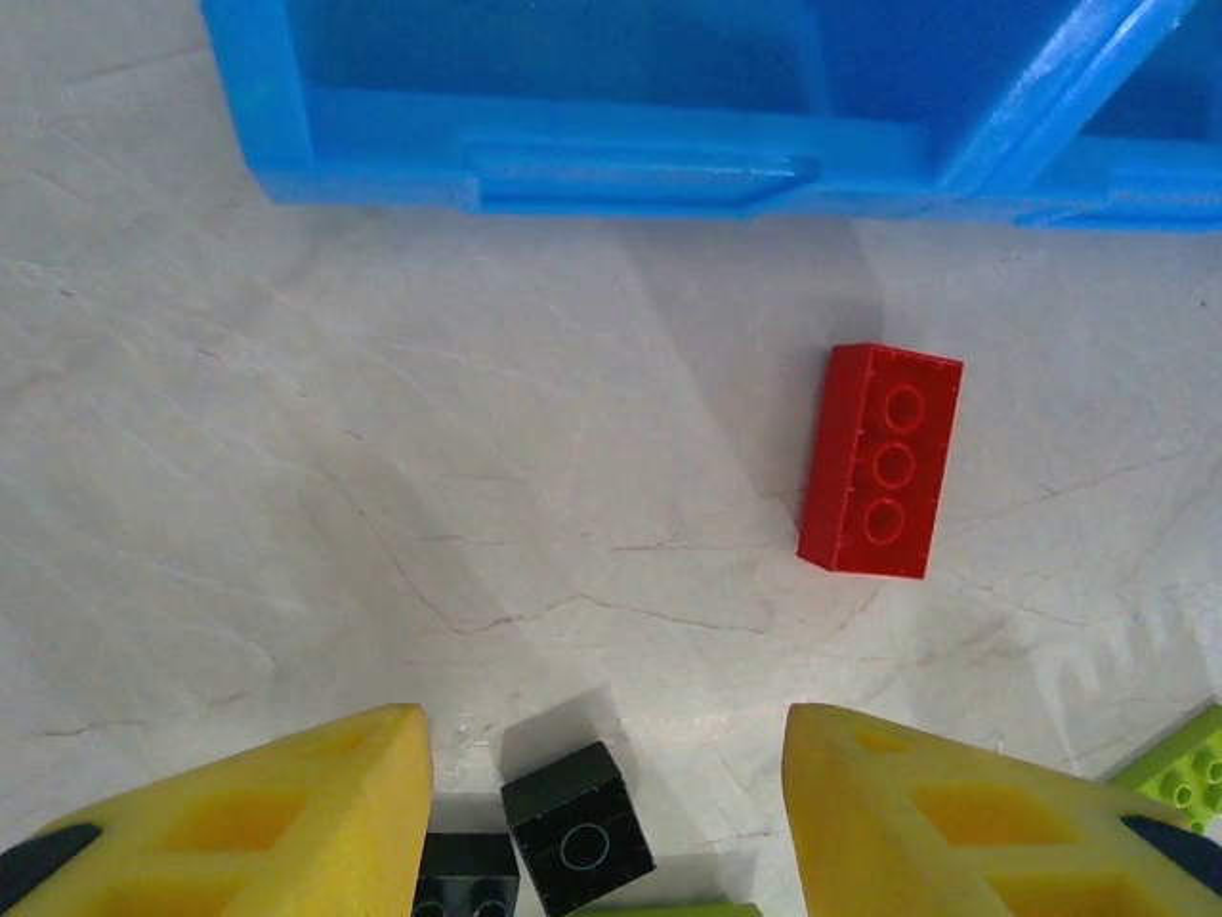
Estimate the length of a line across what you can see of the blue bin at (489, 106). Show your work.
Real span ≈ 16.7 cm
Edge pixels: (233, 110), (1093, 110)
Span in the image = 1093 - 233 = 860 px
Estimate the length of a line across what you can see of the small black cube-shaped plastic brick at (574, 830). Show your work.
Real span ≈ 3.1 cm
Edge pixels: (522, 853), (631, 806)
Span in the image = √((631 - 522)² + (853 - 806)²) = 119 px
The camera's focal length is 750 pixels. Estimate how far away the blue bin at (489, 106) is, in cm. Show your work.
Distance = focal length · real span / span in the image = 750 · 16.7 / 860 = 14.6 cm
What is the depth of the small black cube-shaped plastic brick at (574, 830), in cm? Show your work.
Distance = focal length · real span / span in the image = 750 · 3.1 / 119 = 19.5 cm
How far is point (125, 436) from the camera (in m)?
0.179
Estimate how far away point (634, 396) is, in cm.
21.1
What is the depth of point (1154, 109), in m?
0.241
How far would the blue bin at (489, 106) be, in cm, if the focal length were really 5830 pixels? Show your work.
Distance = focal length · real span / span in the image = 5830 · 16.7 / 860 = 113.2 cm
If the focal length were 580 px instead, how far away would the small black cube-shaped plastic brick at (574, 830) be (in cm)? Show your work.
Distance = focal length · real span / span in the image = 580 · 3.1 / 119 = 15.1 cm
